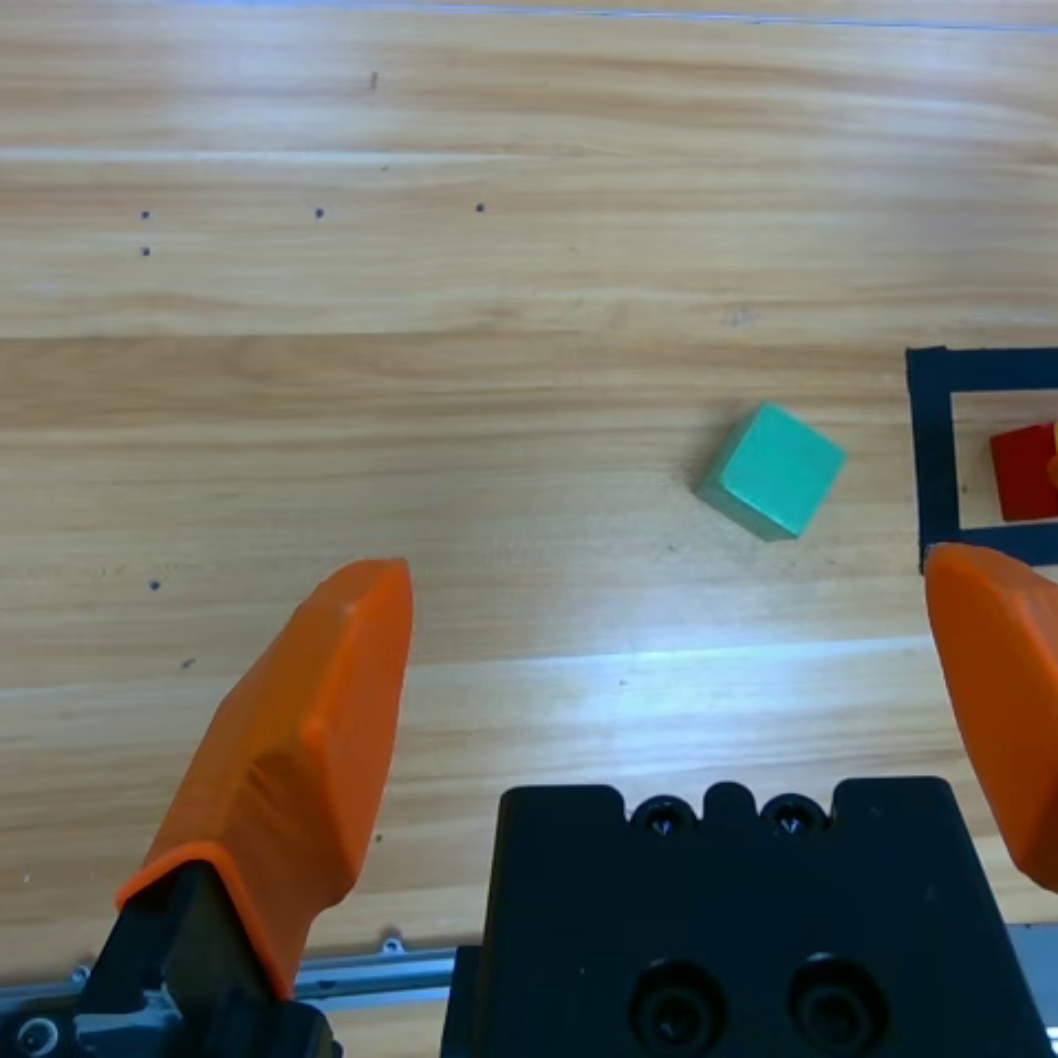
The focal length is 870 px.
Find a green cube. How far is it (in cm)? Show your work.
Location: (774, 472)
Edge pixels: (725, 444), (818, 503)
Size in pixels = sqrt((818 - 725)^2 + (503 - 444)^2) = 110 px
Real size ≈ 4.3 cm
Depth = focal length * real size / size in pixels = 870 * 4.3 / 110 = 34.0 cm
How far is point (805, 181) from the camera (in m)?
0.39
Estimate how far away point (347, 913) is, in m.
0.35
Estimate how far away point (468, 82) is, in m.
0.37
